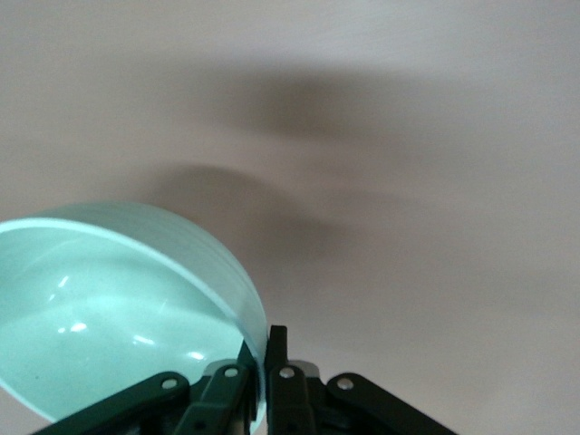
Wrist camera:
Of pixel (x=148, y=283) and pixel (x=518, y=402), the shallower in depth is pixel (x=148, y=283).
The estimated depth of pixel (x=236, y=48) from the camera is 19.4cm.
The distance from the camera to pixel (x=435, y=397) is 28.5cm.
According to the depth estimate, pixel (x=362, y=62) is 18.9cm from the camera.
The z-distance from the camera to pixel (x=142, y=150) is 22.6cm.
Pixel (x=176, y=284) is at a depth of 17.4cm.
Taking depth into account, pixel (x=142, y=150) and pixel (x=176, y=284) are 10.1cm apart.
